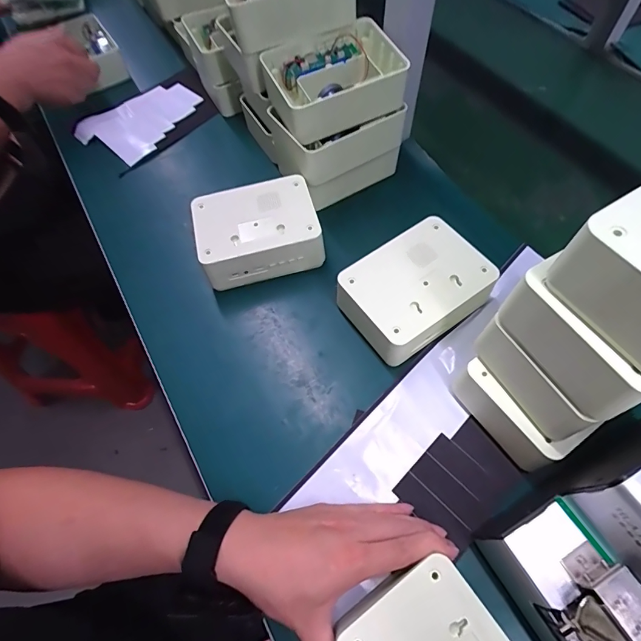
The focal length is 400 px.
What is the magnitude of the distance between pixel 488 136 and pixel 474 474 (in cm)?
56.1

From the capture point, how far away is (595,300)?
234 millimetres

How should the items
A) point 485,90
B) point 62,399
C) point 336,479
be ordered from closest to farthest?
point 336,479
point 485,90
point 62,399

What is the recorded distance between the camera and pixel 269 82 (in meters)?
0.463

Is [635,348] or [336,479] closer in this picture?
[635,348]

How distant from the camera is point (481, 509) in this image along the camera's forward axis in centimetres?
35.4

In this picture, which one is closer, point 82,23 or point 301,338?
point 301,338

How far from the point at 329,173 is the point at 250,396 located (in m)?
0.276

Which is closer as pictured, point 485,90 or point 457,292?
point 457,292

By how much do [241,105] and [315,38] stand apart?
0.536ft

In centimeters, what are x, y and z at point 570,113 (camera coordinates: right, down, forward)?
(42.7, -35.2, 68.3)

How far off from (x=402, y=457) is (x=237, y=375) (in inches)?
7.50

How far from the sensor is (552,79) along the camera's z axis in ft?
2.194

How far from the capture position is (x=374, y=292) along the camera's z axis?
1.336ft

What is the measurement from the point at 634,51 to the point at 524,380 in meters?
0.690

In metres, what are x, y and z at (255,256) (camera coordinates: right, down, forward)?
(-0.071, -0.070, 0.440)

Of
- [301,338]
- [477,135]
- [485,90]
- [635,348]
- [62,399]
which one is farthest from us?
[62,399]

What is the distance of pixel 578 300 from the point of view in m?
0.244

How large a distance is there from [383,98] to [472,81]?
0.199 meters

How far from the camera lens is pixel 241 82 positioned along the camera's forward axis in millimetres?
566

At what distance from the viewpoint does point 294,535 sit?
30.4 centimetres

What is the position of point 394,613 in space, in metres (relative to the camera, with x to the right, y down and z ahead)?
(0.052, 0.207, 0.283)

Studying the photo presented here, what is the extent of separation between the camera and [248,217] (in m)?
0.458
